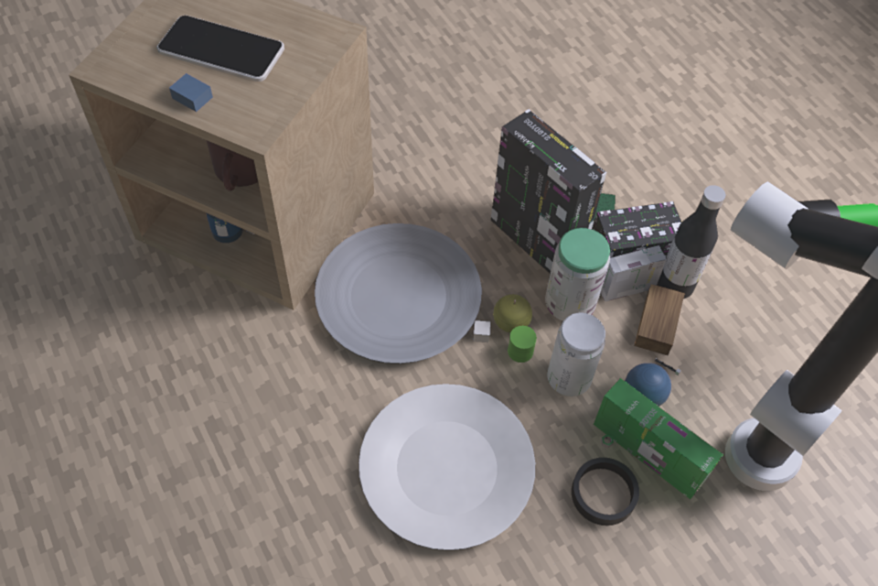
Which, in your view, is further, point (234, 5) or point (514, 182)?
point (514, 182)

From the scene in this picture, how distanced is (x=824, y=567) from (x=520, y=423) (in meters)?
0.452

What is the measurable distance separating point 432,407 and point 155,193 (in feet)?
1.864

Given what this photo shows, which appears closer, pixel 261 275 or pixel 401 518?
pixel 401 518

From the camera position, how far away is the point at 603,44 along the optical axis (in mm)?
1835

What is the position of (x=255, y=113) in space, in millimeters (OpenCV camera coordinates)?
(-236, -230, 1220)

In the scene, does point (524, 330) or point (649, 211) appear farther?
point (649, 211)

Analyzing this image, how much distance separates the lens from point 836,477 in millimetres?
1359

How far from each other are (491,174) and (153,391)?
670mm

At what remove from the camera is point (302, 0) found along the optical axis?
188.1 centimetres

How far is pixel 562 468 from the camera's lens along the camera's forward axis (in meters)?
1.355

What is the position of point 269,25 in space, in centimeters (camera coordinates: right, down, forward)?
(-23.5, -37.0, 131.1)

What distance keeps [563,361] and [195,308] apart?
22.87 inches

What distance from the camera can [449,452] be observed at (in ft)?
4.459

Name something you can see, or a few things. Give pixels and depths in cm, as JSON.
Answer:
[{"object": "cylinder", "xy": [521, 343], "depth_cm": 141.5}]

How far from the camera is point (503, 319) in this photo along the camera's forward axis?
56.63 inches

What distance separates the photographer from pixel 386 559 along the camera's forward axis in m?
1.277

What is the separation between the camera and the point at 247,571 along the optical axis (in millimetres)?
1263
